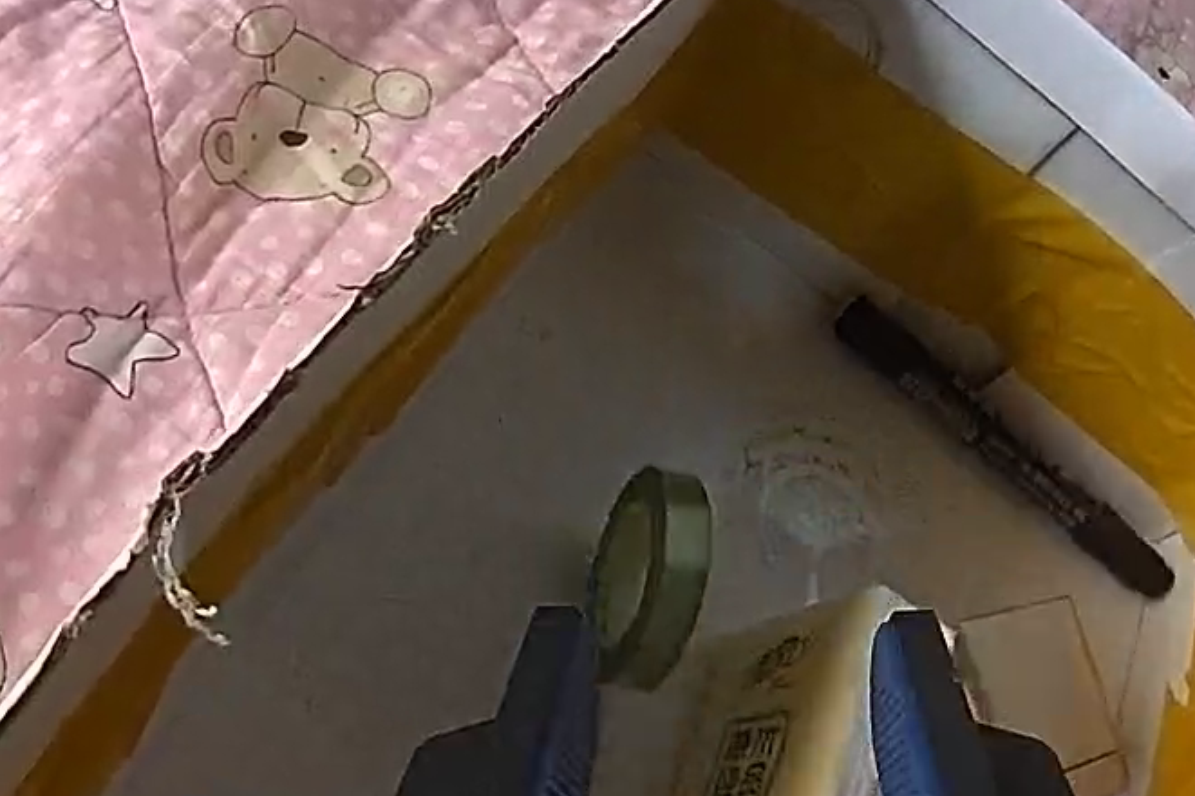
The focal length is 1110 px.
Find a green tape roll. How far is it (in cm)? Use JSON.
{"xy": [653, 574], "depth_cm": 22.9}
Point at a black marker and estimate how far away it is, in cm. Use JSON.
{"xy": [1002, 438], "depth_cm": 32.8}
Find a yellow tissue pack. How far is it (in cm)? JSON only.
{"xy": [776, 773], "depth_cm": 20.7}
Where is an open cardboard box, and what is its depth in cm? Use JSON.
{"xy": [1183, 194], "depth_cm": 26.1}
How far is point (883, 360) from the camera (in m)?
0.325
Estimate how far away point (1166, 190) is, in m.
0.262
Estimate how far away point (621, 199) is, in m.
0.309
